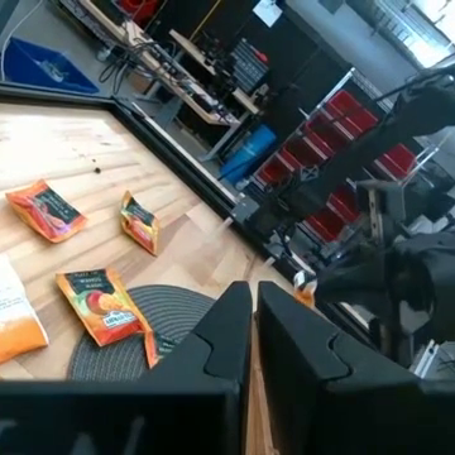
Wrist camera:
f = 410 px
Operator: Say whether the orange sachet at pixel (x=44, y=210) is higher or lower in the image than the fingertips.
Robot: higher
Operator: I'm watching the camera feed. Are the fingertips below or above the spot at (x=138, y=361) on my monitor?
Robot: above
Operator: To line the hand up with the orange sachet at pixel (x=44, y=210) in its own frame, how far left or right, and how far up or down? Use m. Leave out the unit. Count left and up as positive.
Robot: 0.182, -0.062
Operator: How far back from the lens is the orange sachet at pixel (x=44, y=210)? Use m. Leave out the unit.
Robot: 0.403
